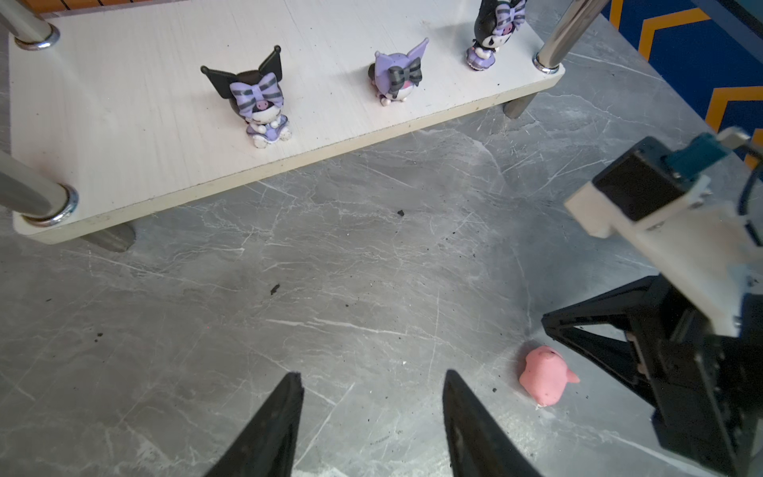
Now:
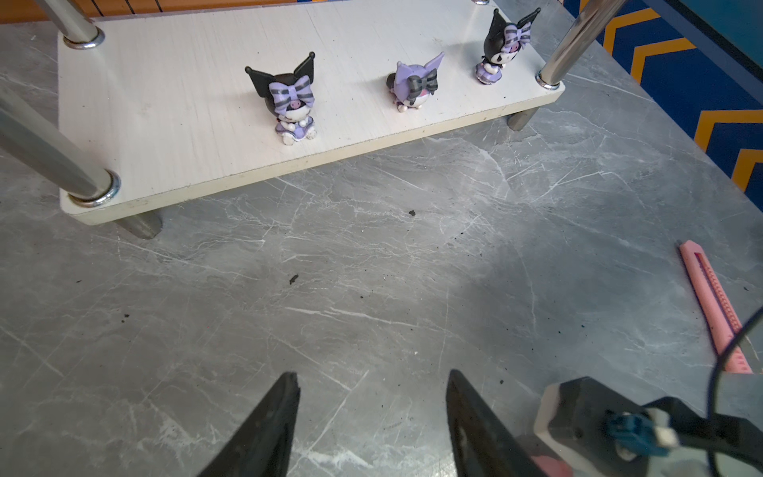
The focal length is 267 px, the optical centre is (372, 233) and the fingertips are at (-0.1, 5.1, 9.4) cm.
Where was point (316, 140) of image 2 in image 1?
[291, 141]
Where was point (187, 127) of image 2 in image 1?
[151, 132]
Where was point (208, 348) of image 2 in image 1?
[185, 365]
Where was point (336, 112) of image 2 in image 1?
[313, 109]
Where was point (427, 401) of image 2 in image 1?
[416, 413]
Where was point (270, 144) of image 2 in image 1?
[241, 148]
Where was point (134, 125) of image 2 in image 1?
[93, 133]
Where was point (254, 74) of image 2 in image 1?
[213, 74]
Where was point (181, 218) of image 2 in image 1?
[155, 228]
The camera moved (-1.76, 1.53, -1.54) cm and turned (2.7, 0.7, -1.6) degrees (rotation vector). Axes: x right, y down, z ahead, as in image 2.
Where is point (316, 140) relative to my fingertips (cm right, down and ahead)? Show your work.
Match in image 1: (291, 141)
Lens distortion: small
With the camera's turn undone = (291, 141) rotated by (-2.7, -0.7, 1.6) degrees = (291, 152)
Disparity in x = 291 - 316 = -25 px
Pixels from centre = 291 - 372 = -81 px
Depth = (focal length * move right - pixels from centre * move ahead) / disparity = (267 * (-1.76) - (-81) * (-1.54)) / (-25) = (-469.92 - 124.74) / (-25) = -594.66 / (-25) = 23.8 cm
Right of the camera ≈ -5.0 cm
Down from the camera ≈ -7.8 cm
From the fingertips = (right, down, depth) - fingertips = (-5.0, -7.8, 23.8) - (-0.1, 5.1, 9.4) = (-4.9, -12.9, 14.4) cm
Would the fingertips close on that exact spot? no
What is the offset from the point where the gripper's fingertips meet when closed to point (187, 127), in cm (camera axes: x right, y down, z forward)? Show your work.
Match in image 1: (151, 132)
Lens distortion: small
With the camera's turn undone = (151, 132) rotated by (-2.7, -0.7, 1.6) degrees = (152, 139)
Disparity in x = 152 - 187 = -35 px
Pixels from centre = 152 - 372 = -220 px
Depth = (focal length * move right - pixels from centre * move ahead) / disparity = (267 * (-1.76) - (-220) * (-1.54)) / (-35) = (-469.92 - 338.8) / (-35) = -808.72 / (-35) = 23.1 cm
Right of the camera ≈ -15.9 cm
Down from the camera ≈ -8.6 cm
From the fingertips = (right, down, depth) - fingertips = (-15.9, -8.6, 23.1) - (-0.1, 5.1, 9.4) = (-15.8, -13.7, 13.7) cm
Would the fingertips close on that exact spot? no
